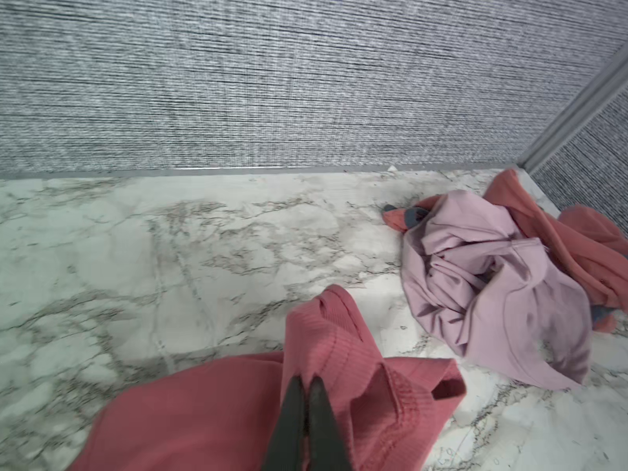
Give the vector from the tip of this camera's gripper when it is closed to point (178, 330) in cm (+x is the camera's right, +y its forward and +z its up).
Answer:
(-15.1, 20.1, -5.0)

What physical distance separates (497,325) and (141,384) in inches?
16.16

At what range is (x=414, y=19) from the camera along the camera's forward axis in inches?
15.04

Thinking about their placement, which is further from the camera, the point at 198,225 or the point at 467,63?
the point at 467,63

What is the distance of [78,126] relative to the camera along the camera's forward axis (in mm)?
364

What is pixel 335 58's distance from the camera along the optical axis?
1.295 ft

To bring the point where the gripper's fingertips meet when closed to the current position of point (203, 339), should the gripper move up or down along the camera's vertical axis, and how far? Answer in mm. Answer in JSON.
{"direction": "down", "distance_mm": 59}

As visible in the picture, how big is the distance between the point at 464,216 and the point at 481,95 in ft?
0.995

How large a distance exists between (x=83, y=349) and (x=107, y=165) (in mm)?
274

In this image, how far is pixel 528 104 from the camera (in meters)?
0.553

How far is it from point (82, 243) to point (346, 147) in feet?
1.447

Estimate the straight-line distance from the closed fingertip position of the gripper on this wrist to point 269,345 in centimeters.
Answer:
22.9

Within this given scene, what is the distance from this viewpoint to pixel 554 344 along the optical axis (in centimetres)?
36.0

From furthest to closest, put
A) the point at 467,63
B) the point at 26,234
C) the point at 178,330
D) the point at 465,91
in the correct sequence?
1. the point at 465,91
2. the point at 467,63
3. the point at 26,234
4. the point at 178,330

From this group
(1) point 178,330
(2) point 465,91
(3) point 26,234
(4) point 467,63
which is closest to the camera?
(1) point 178,330

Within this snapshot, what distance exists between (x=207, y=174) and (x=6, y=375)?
0.317 meters

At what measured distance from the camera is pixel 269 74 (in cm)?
38.6

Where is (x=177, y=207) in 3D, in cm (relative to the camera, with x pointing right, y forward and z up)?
(-20.4, 38.4, 3.9)

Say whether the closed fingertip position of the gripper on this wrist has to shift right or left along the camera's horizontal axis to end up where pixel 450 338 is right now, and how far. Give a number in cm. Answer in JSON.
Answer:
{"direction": "right", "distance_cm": 17.6}

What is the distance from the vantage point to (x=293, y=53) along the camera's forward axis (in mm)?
374

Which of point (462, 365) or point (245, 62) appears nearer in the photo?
point (462, 365)

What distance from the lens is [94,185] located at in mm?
375

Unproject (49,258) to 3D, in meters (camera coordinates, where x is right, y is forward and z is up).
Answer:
(-0.323, 0.306, -0.027)

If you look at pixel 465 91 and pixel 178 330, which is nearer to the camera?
pixel 178 330

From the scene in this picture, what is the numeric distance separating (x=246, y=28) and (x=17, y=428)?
18.22 inches

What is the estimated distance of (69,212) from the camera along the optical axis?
344 millimetres

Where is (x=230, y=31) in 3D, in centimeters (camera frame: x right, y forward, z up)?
(-10.6, 33.6, 24.1)
